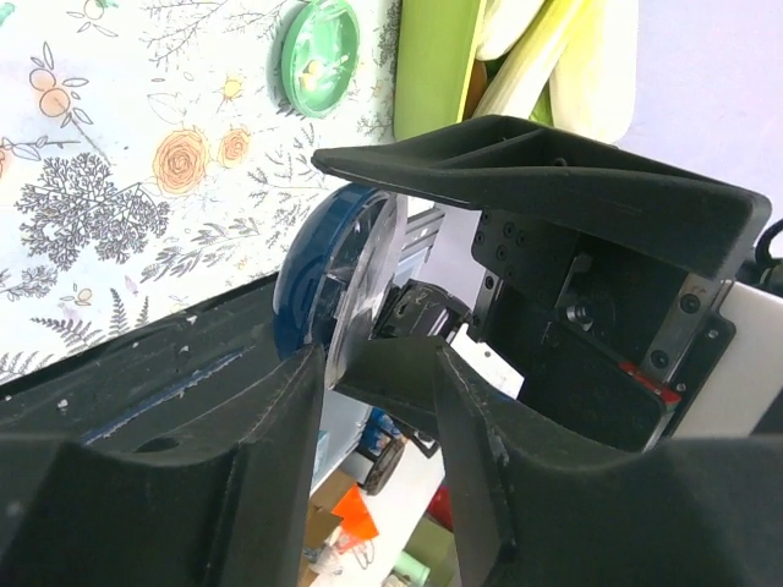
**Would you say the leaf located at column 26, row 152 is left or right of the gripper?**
Left.

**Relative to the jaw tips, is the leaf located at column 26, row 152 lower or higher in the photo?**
Higher.

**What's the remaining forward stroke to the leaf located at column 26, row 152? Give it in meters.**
0.092 m.

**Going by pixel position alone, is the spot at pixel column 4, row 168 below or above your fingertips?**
Above.

